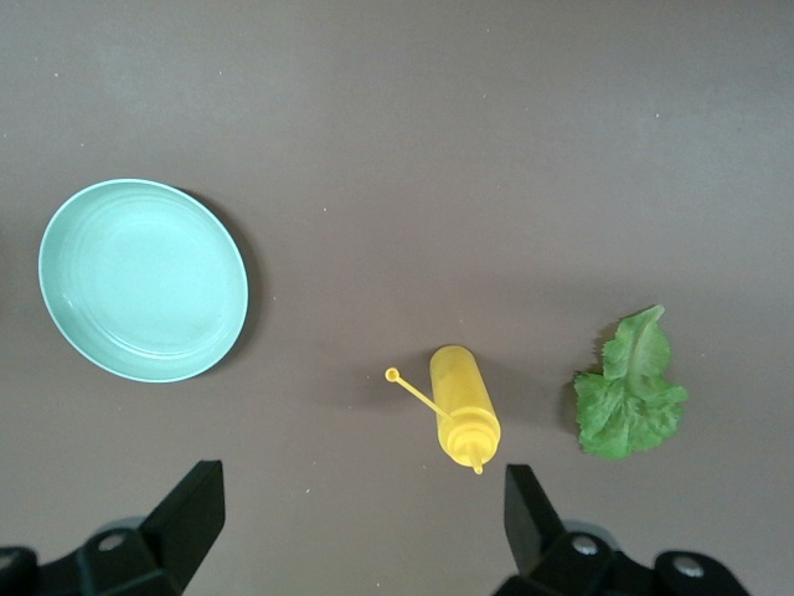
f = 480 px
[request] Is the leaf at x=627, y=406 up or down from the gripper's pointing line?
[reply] Down
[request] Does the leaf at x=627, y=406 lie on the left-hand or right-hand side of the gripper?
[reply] Right
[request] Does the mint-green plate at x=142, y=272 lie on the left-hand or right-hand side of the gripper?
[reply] Left
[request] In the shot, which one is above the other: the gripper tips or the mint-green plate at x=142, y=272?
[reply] The mint-green plate at x=142, y=272
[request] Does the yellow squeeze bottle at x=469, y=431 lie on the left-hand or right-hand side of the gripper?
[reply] Right
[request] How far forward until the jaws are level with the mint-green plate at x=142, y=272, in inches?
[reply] 12.6 in
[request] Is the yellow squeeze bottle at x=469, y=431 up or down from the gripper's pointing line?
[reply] Down
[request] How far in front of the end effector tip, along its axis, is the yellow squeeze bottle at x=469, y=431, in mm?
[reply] 182 mm
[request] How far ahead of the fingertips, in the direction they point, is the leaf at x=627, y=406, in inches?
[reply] 12.8 in
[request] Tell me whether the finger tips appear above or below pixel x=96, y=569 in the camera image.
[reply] Above
